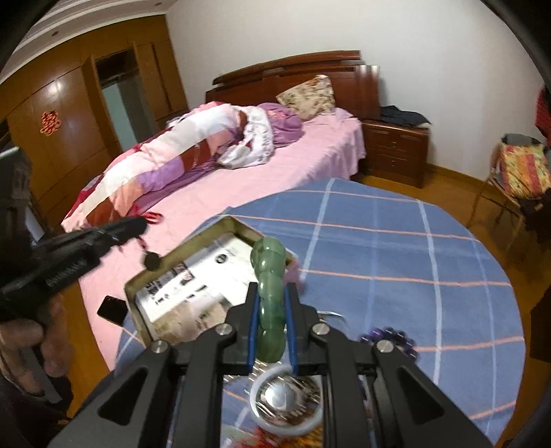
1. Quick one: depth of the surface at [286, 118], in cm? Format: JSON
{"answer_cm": 109.7}
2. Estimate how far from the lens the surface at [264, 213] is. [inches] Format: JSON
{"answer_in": 14.7}
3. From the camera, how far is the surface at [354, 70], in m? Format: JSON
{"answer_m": 1.196}
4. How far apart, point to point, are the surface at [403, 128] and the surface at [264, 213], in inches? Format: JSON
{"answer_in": 57.5}
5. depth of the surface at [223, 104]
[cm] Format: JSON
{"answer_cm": 94.7}
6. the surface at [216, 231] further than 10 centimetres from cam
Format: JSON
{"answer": true}
